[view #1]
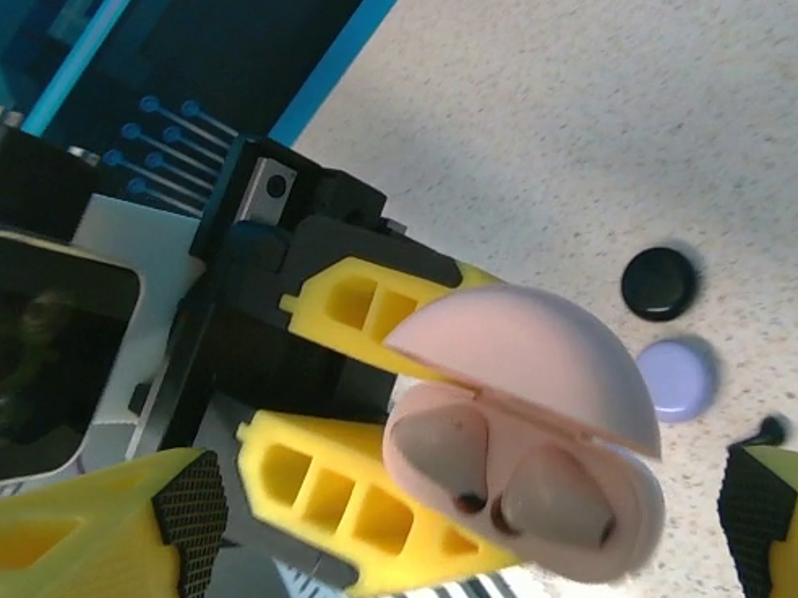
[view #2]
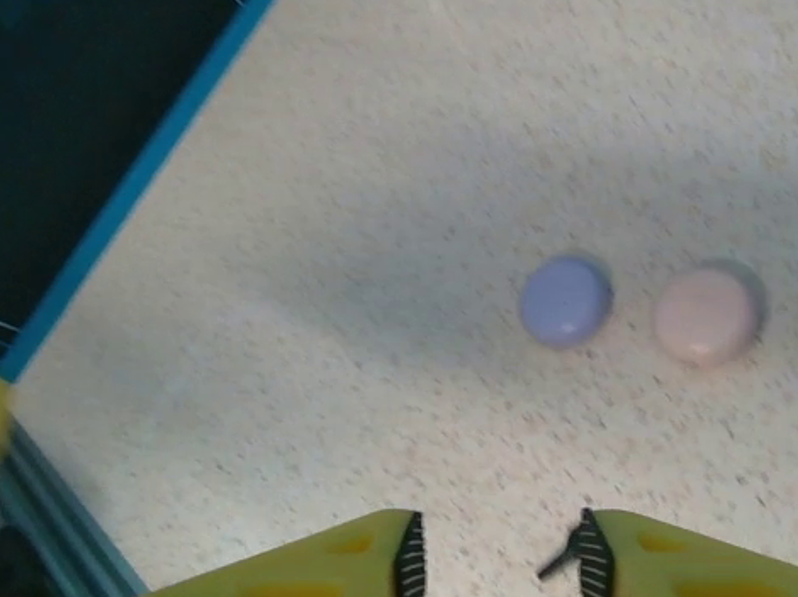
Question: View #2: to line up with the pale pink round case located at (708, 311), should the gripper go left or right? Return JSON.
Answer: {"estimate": "right"}

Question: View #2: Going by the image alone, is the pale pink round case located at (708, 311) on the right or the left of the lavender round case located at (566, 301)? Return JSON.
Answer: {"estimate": "right"}

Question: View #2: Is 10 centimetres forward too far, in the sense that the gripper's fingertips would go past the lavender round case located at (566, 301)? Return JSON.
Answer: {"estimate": false}

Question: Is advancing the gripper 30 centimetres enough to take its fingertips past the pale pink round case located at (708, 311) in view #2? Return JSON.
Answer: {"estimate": true}

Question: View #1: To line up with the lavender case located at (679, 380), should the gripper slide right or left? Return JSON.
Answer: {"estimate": "right"}

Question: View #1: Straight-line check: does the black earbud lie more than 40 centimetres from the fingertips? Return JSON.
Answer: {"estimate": false}

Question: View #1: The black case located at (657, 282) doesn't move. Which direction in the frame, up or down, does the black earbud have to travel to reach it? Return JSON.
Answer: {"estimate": "up"}

